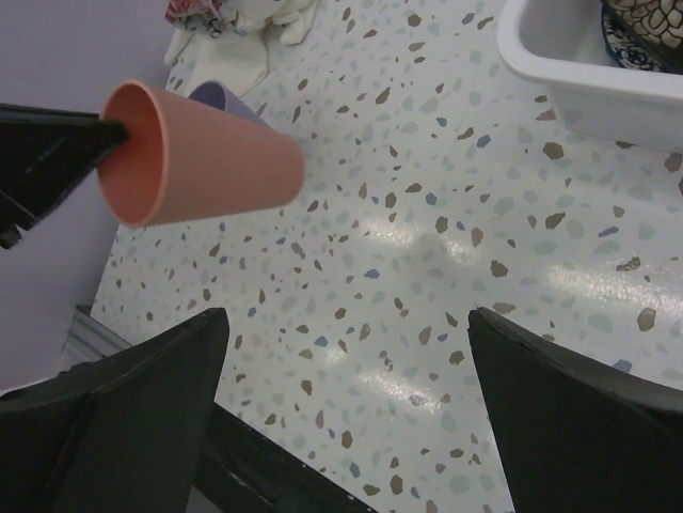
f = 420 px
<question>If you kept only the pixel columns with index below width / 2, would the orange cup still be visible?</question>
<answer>yes</answer>
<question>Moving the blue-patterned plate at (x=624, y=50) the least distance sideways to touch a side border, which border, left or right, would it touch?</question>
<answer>right</answer>
